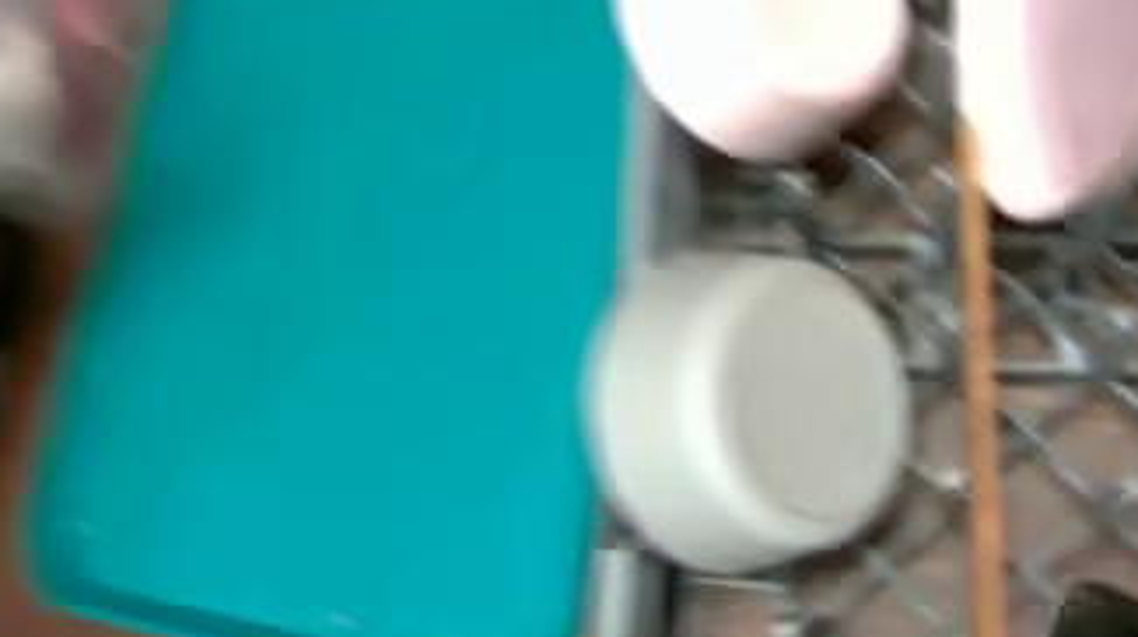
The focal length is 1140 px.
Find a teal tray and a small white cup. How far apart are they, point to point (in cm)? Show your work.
Teal tray: pixel (313, 509), depth ≈ 55.8 cm
Small white cup: pixel (751, 386), depth ≈ 37.6 cm
Difference across the image ≈ 19.4 cm
Depth difference = 55.8 − 37.6 = 18.2 cm
Total distance = √(difference across the image² + depth difference²) = √(19.4² + 18.2²) = 26.6 cm
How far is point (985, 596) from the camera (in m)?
0.426
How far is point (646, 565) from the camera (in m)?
0.406
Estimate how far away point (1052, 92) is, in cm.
41.9
